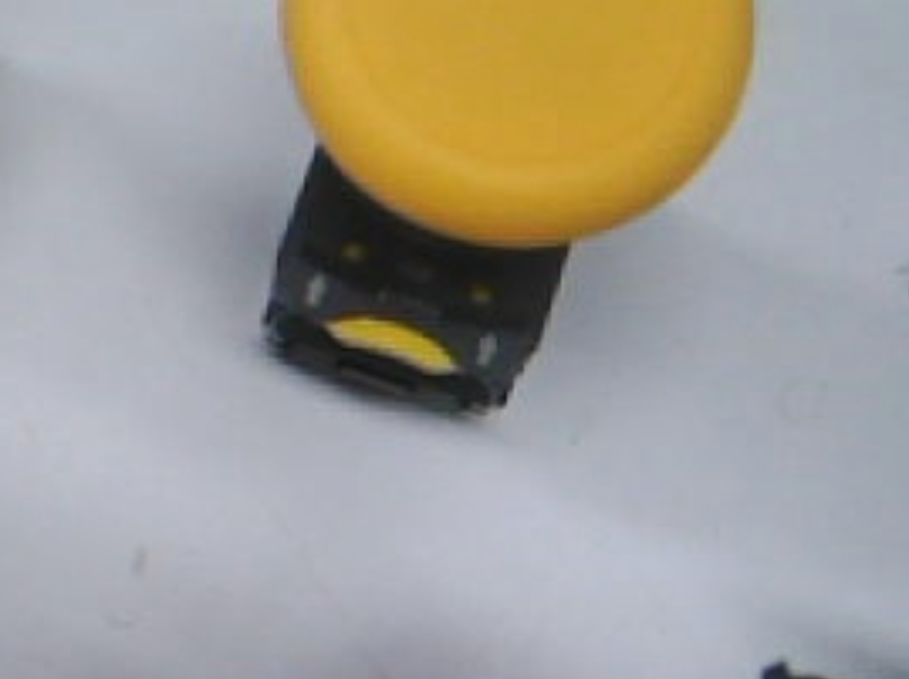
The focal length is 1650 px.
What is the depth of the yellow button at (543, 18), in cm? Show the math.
Physical size ≈ 3.8 cm
Opposite edges: (285, 18), (751, 18)
Size in pixels = 751 - 285 = 466 px
Distance = focal length · physical size / size in pixels = 1650 · 3.8 / 466 = 13.5 cm
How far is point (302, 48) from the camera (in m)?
0.133
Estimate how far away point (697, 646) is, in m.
0.199
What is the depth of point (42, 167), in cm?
20.7
